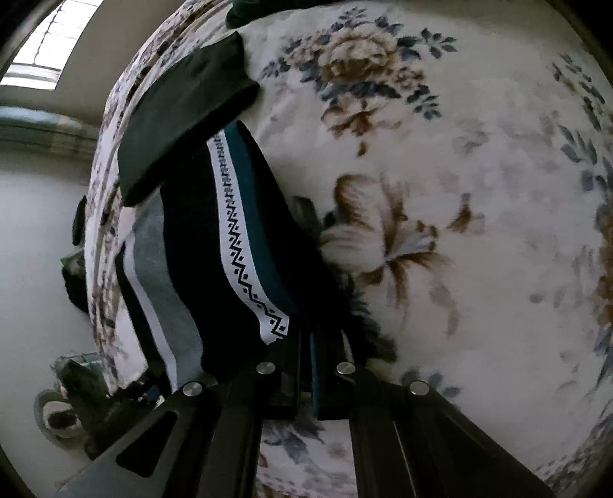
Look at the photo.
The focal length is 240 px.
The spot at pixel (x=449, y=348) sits 6.4 inches from the camera.
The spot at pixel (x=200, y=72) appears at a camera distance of 10.6 inches.
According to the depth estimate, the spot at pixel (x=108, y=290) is 16.9 inches from the camera.
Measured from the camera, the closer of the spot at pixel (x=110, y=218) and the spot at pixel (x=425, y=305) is the spot at pixel (x=425, y=305).
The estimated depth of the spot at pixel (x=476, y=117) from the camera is 5.6 inches.
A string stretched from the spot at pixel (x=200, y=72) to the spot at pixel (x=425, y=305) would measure 18.2 inches.
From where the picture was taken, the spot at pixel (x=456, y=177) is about 6.3 inches away.
